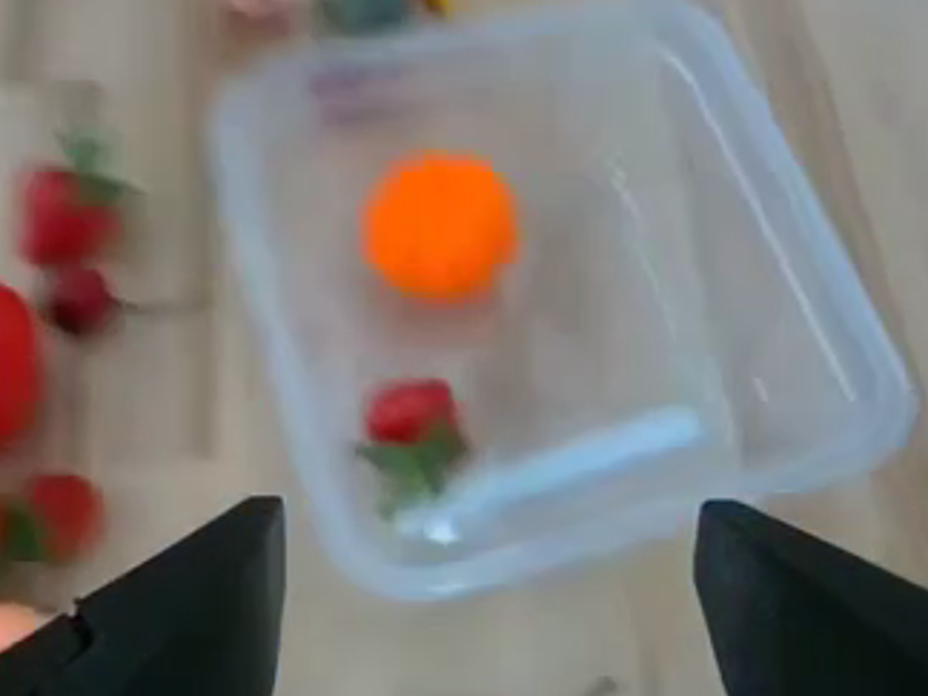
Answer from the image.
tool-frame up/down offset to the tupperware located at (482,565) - down: 6.9 cm
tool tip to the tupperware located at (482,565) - 12.7 cm
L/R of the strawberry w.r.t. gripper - left
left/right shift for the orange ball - left: 0.1 cm
